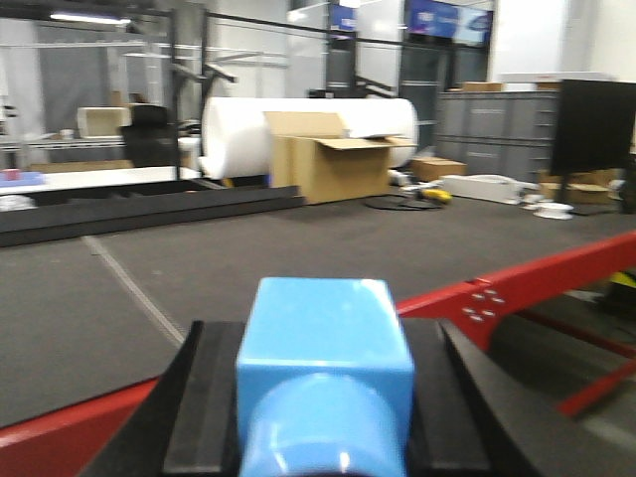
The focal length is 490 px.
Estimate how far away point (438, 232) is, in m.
1.47
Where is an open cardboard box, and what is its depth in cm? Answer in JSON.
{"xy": [328, 164], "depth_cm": 179.4}
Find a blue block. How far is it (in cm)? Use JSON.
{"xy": [323, 318], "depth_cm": 9.6}
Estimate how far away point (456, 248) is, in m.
1.31
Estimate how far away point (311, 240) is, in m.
1.38
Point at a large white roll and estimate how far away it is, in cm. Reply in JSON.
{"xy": [237, 134], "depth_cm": 197.1}
